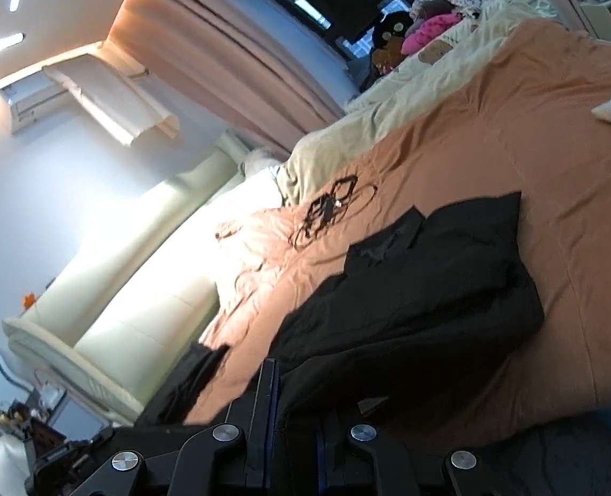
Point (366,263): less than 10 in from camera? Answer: Nope.
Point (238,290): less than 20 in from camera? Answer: Nope.
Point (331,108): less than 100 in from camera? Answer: Yep.
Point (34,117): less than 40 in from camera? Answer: Nope.
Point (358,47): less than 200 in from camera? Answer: Yep.
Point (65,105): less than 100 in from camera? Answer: Yep.
